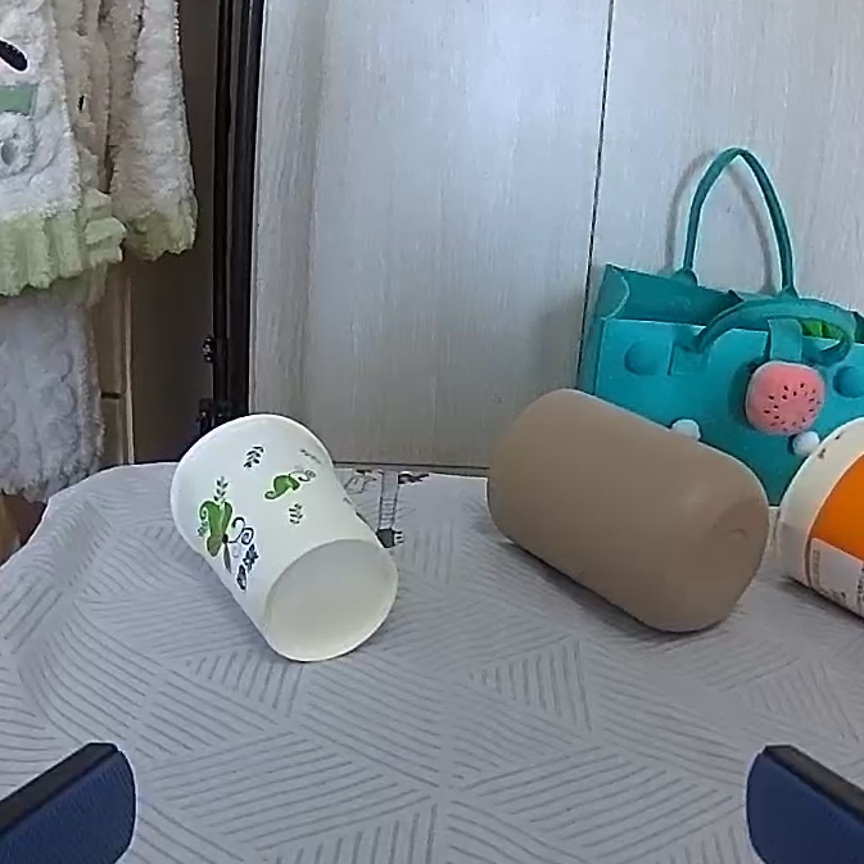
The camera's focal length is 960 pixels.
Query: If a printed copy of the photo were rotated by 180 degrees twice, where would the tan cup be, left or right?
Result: Right.
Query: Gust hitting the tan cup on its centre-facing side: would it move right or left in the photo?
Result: Right.
